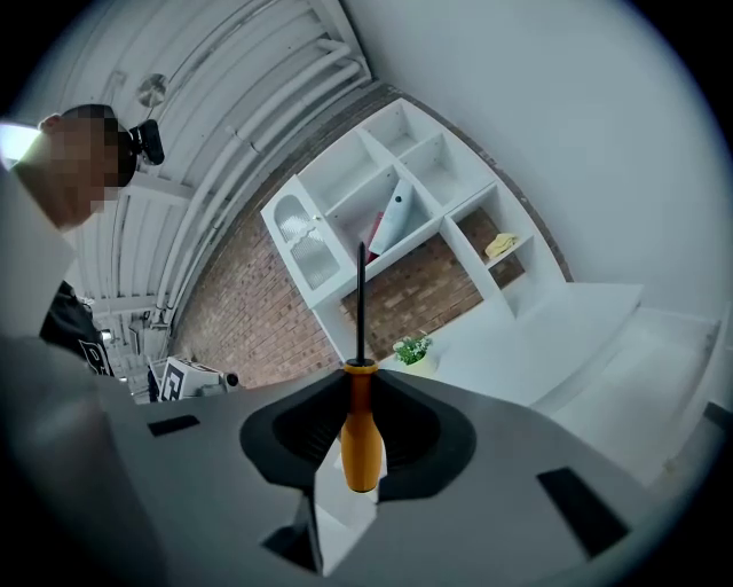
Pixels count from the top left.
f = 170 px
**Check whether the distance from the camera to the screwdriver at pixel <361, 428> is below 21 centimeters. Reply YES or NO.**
YES

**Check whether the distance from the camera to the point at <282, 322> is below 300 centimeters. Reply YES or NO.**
YES

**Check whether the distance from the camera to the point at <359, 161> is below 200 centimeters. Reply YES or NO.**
YES

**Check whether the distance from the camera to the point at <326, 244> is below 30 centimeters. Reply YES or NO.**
NO

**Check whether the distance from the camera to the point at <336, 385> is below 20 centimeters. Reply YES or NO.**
YES

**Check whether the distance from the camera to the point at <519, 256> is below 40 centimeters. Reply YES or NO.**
NO

